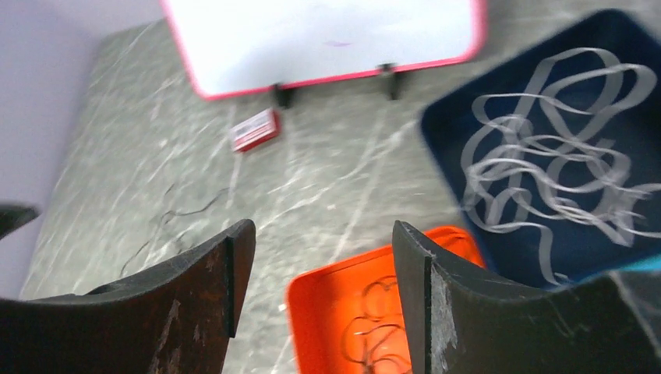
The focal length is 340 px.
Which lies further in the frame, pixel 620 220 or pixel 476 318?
pixel 620 220

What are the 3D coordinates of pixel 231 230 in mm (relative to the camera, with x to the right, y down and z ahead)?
(-39, 17, 126)

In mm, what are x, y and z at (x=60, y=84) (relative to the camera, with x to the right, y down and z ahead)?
(-601, -219, 727)

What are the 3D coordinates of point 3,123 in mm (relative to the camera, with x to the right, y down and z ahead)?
(-645, -120, 648)

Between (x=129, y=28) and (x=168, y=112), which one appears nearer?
(x=168, y=112)

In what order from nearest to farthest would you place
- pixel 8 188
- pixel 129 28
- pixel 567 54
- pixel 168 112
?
pixel 567 54 < pixel 168 112 < pixel 8 188 < pixel 129 28

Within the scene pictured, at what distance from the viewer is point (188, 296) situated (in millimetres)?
82

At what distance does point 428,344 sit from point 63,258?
0.76 metres

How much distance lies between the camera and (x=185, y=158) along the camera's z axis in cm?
53.9

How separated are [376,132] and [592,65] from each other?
0.21m

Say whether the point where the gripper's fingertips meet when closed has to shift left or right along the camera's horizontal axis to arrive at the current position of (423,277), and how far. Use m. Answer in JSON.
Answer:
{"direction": "right", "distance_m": 0.031}

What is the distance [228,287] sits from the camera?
11.2 cm

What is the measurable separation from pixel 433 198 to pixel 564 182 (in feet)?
0.38

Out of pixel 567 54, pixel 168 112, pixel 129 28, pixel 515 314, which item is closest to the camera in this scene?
pixel 515 314

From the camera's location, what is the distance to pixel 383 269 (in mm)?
348

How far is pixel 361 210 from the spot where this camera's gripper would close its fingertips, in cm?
23.4

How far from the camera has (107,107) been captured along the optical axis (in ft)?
2.26

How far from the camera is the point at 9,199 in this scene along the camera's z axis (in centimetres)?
65.7

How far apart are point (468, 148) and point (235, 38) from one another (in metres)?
0.33

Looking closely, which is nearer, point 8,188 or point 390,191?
point 390,191

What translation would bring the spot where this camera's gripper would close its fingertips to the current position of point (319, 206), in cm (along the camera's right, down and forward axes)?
(-1.4, 0.7, 25.7)

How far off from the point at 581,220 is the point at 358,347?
0.770 ft

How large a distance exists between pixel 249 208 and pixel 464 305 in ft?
1.36

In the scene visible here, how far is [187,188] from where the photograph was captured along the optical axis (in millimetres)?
519

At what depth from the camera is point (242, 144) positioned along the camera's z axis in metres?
0.47

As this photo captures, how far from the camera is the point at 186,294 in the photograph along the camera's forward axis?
81 millimetres

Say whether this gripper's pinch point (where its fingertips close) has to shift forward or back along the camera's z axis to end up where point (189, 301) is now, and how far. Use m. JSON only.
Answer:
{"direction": "back", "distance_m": 0.066}
